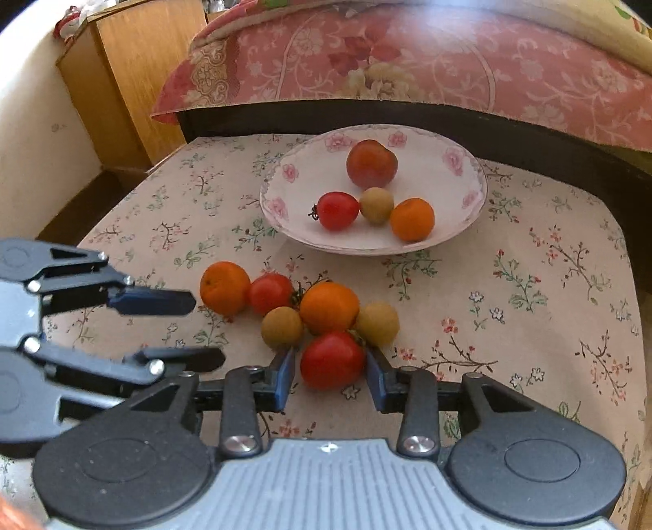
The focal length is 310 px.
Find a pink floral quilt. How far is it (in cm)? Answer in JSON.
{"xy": [494, 63], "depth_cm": 19.8}
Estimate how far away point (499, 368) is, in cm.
15.0
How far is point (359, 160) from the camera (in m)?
0.235
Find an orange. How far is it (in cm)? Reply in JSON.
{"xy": [225, 282], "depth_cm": 18.8}
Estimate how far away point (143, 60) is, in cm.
52.9
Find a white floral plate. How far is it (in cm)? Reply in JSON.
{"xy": [438, 172], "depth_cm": 24.9}
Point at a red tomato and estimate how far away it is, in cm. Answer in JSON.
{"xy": [333, 359], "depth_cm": 13.6}
